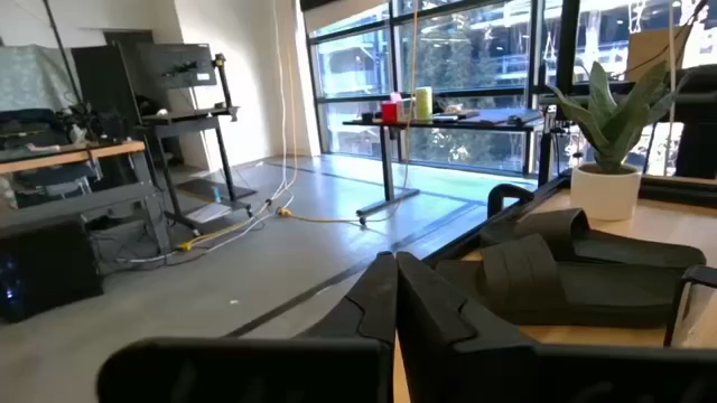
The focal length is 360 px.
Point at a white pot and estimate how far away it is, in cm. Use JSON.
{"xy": [603, 194], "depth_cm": 56.7}
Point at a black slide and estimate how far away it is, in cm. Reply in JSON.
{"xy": [539, 291], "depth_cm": 35.0}
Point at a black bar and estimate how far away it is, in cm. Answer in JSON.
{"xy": [220, 138], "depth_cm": 335.0}
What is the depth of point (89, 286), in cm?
231.8
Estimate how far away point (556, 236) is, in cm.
40.6
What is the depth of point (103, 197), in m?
2.530
